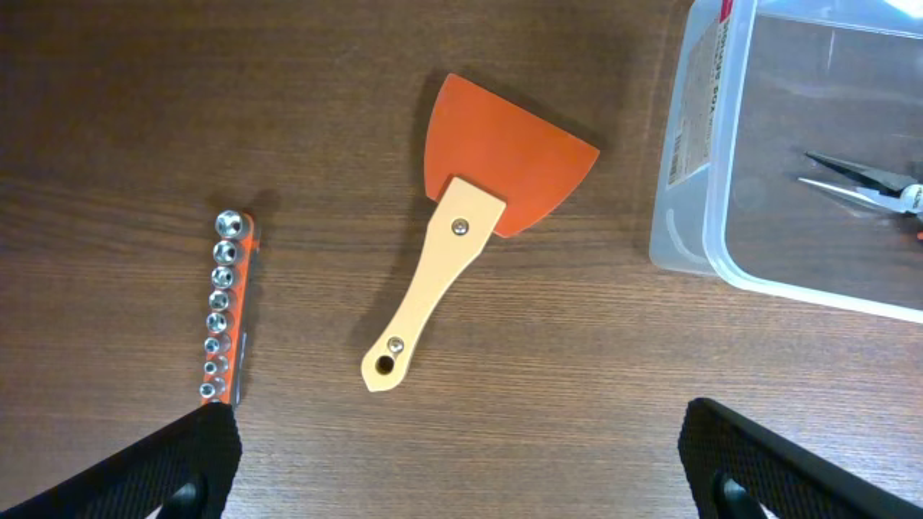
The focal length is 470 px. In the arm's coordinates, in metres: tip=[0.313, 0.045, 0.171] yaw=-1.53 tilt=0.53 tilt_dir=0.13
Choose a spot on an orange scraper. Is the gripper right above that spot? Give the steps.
Orange scraper: at (491, 188)
Going straight down, the gripper lands at: (476, 340)
Gap right in the image ≈ 0.008 m
Gap up in the image ≈ 0.088 m
Image right, in the arm's axes = (cos(yaw), sin(yaw)) = (cos(-1.53), sin(-1.53)) = (0.041, -0.999)
Image up, in the arm's axes = (-sin(yaw), cos(yaw)) = (0.999, 0.041)
Move = gap right × image right + gap up × image up = 0.008 × (0.041, -0.999) + 0.088 × (0.999, 0.041) = (0.088, -0.004) m
Goal = tip + move = (0.313, 0.045) + (0.088, -0.004) = (0.401, 0.041) m
Distance to move = √(0.088² + (-0.004)²) = 0.088 m
Lined up (within 0.02 m)? 0.088 ≥ 0.02, so no
